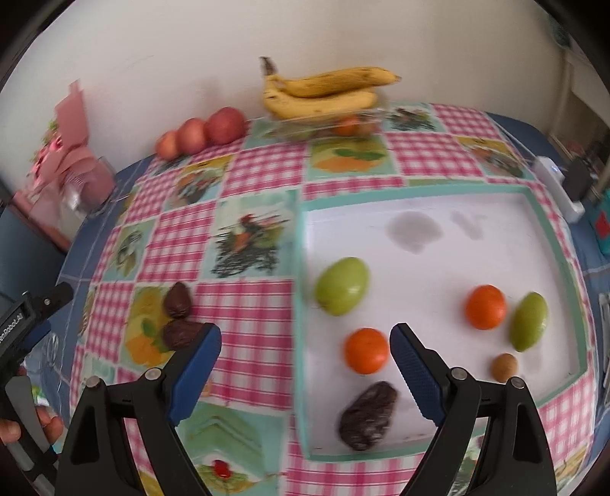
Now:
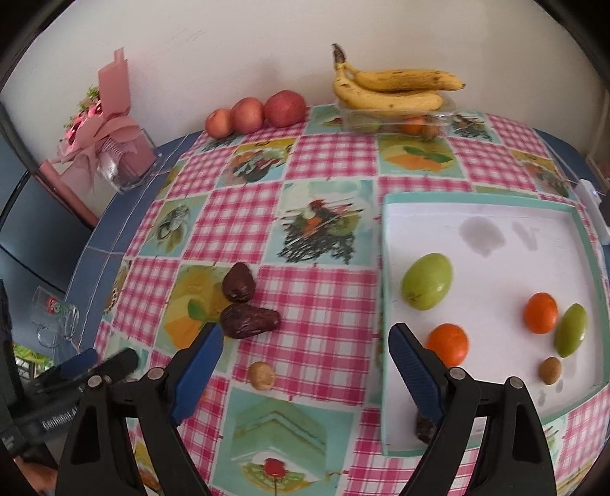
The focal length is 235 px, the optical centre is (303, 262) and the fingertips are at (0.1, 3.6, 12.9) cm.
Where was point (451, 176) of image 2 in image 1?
[381, 173]
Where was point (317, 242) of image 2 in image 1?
[244, 257]
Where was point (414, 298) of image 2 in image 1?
[324, 305]
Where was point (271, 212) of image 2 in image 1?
[207, 231]
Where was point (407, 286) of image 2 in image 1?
[319, 294]
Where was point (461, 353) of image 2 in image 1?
[379, 358]
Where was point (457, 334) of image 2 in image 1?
[371, 338]
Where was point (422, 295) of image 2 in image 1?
[331, 301]
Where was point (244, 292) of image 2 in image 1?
[181, 308]
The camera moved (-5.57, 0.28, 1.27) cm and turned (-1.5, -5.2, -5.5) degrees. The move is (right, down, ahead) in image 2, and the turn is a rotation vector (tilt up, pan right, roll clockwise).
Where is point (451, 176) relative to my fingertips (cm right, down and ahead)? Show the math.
In image 1: (381, 173)
Lens distortion: too large to triangulate
Depth ≈ 23.8 cm
Right of the camera ≈ 18.7 cm
Down from the camera ≈ -10.8 cm
Offset = (right, down, depth) − fingertips = (18.7, -10.8, 23.8) − (0.1, 3.6, 12.9) = (18.6, -14.4, 10.9) cm
If I closed now, would that point be between the fingertips? no
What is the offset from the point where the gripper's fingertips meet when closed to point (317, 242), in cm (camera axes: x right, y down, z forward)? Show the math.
In image 1: (244, 257)
Lens distortion: small
Without the rotation = (244, 257) rotated by (1.5, 5.2, 5.5) degrees = (267, 246)
Parallax in x = 267 − 317 = -50 px
Pixels from centre = 267 − 303 = -36 px
Depth = (focal length × move right − pixels from centre × move ahead) ÷ parallax = (235 × (-5.57) − (-36) × 1.27) ÷ (-50) = (-1308.95 − (-45.72)) ÷ (-50) = -1263.23 ÷ (-50) = 25.3 cm
Right of the camera = (x − centre x) × depth ÷ focal length = (317 − 303) × 25.3 ÷ 235 = 1.5 cm
Down from the camera = (y − centre y) × depth ÷ focal length = (242 − 262) × 25.3 ÷ 235 = -2.2 cm
Offset = (right, down, depth) − fingertips = (1.5, -2.2, 25.3) − (0.1, 3.6, 12.9) = (1.4, -5.8, 12.4) cm
If I closed now, would that point be between the fingertips? no
